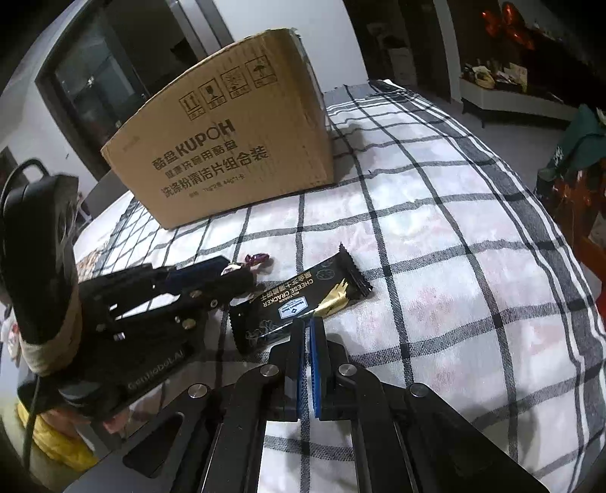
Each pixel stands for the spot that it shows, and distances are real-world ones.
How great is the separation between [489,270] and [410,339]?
0.233ft

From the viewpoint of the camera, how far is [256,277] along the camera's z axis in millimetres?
179

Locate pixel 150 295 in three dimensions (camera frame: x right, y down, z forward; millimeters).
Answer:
(-116, 26, 144)

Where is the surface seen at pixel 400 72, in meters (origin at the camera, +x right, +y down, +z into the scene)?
(1.263, -2.548, 2.191)

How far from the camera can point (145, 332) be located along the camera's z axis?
0.092 m

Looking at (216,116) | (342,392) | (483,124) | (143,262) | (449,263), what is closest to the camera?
(342,392)

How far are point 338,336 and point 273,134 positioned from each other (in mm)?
158

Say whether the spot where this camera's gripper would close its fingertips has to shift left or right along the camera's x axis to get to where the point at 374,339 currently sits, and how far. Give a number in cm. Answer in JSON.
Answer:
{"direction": "right", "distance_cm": 3.7}

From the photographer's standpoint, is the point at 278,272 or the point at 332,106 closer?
the point at 278,272

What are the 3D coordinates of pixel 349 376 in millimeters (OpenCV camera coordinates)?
(15, 41, 76)

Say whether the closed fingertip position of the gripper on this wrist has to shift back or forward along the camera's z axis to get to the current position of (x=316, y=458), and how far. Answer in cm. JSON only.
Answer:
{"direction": "back", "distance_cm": 3.8}

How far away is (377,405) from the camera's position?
6.0 centimetres

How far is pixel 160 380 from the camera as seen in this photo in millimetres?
79

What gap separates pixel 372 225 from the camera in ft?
0.562

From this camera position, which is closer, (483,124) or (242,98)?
(242,98)

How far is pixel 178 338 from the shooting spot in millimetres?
95

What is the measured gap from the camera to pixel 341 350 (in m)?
0.095

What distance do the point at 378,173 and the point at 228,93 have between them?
0.496 feet

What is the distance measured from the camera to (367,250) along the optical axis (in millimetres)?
159

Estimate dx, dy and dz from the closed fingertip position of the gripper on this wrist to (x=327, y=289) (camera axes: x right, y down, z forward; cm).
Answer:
(1.1, -1.9, 1.2)

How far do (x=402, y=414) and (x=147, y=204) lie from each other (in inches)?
12.32

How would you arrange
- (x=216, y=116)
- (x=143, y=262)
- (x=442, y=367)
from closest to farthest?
(x=442, y=367) → (x=216, y=116) → (x=143, y=262)

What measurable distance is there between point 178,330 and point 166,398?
0.097m

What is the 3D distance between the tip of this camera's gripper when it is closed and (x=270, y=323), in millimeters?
26

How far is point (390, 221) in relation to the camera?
16.7 centimetres

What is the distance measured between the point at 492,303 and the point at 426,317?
4.5 cm
